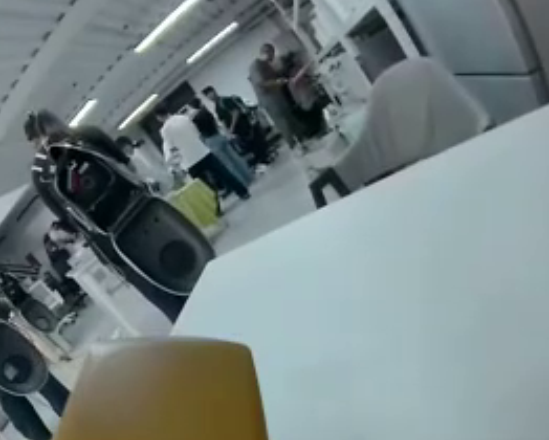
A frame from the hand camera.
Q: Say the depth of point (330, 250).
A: 0.34 metres.
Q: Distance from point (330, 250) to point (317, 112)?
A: 5.26 metres.
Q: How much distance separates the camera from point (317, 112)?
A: 5.27 metres.
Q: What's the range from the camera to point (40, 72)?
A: 3.08 metres.
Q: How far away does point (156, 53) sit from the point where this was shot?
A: 5.00 metres.
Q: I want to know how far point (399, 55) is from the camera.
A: 1.76 metres.
